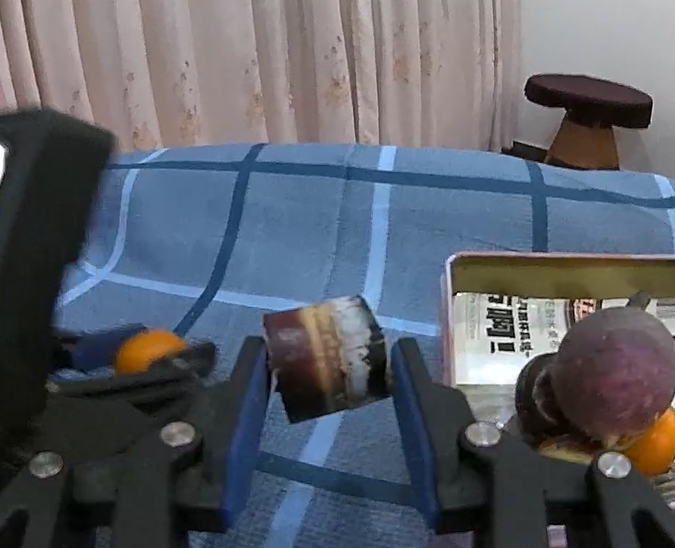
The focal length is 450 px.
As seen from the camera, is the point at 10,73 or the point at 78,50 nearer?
the point at 10,73

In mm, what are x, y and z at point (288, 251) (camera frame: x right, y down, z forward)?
(-33, -15, 297)

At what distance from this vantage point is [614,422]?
12.1cm

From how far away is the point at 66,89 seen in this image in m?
0.779

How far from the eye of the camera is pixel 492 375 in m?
0.214

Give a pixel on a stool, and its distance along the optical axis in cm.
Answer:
(587, 110), 159.4 cm

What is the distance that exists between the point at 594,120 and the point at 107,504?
2.059m

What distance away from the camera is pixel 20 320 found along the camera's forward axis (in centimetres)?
7.7

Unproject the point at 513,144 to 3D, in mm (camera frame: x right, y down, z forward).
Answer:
(1045, -748, 2405)

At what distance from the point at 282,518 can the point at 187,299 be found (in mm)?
167

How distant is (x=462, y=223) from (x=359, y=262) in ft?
0.233

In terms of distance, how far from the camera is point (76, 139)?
8.7 cm

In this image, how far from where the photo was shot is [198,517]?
0.065m

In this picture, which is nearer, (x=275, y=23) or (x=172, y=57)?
(x=172, y=57)

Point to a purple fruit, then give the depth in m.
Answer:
(612, 373), 0.121 m

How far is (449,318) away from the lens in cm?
18.6

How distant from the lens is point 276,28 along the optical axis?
1.114 meters

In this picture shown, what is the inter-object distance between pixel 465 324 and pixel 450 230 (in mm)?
70

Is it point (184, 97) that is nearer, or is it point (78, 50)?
point (78, 50)
